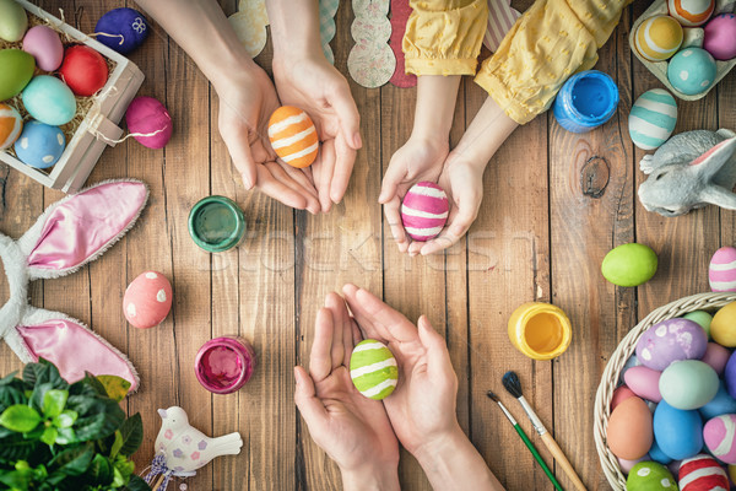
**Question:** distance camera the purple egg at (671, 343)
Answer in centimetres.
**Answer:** 58

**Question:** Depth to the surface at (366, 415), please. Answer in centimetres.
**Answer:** 65

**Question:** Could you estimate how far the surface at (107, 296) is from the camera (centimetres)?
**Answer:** 68

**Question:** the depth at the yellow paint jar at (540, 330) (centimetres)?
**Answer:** 64

